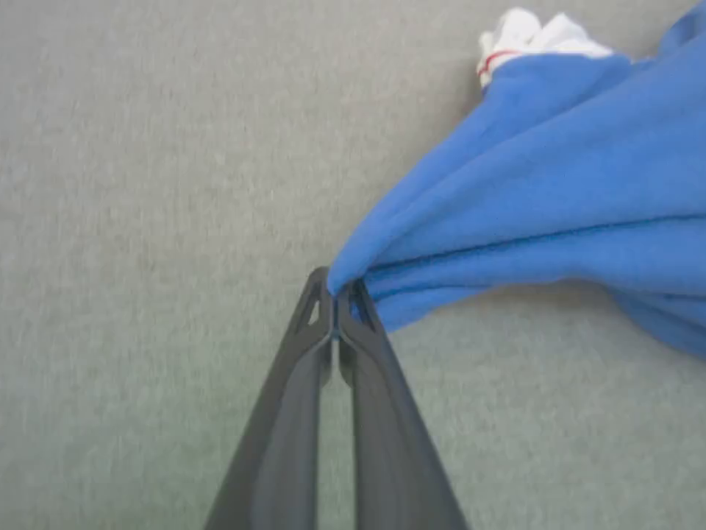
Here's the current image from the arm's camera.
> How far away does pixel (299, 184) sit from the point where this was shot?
Roughly 152 mm
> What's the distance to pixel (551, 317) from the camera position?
Roughly 140 mm
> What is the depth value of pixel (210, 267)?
Roughly 135 mm
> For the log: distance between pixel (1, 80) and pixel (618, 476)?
Roughly 325 mm
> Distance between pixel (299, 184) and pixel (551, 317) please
Roughly 111 mm
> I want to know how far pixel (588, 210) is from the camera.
Roughly 121 mm
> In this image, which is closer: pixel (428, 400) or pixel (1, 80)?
Pixel (428, 400)
